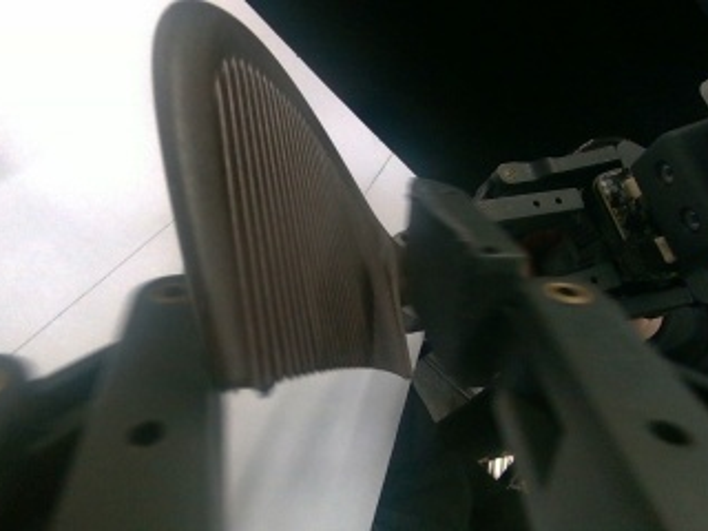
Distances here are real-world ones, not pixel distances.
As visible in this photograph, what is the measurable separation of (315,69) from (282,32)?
5.8cm

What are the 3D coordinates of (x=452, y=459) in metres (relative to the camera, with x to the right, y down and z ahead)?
(0.069, 0.138, 0.348)

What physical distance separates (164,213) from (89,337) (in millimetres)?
94

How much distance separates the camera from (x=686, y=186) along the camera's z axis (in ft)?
0.609

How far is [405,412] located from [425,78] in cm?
45.9

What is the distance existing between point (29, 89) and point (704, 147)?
1.062ft

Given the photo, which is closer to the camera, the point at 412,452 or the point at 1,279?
the point at 1,279

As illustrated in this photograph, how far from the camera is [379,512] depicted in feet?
0.930

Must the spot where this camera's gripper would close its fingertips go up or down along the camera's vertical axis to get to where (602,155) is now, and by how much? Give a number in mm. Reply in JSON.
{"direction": "up", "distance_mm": 42}

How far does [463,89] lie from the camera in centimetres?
64.4

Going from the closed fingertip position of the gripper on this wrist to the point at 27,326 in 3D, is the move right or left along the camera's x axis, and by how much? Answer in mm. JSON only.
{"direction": "left", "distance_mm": 139}

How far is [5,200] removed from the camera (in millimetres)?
219

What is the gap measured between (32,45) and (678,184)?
1.127 ft

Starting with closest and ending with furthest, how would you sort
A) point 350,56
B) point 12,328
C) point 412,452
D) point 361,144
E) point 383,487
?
point 12,328 → point 383,487 → point 412,452 → point 361,144 → point 350,56

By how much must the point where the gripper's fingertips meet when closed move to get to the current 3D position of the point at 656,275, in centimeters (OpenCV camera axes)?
(12.2, 0.8, 8.9)

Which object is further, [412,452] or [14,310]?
[412,452]

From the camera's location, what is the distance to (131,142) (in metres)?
0.291

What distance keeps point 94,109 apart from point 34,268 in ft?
0.396

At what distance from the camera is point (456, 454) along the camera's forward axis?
35.3cm

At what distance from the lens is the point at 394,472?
0.307m

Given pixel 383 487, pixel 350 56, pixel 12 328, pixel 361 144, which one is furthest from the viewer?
pixel 350 56

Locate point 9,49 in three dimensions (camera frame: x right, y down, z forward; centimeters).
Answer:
(-20.0, -12.6, 26.1)

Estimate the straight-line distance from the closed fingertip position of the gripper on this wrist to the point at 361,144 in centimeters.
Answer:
40.6

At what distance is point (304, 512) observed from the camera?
0.249 meters

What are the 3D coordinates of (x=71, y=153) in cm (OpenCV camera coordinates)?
(-15.9, -6.3, 25.7)

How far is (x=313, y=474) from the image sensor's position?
264 mm
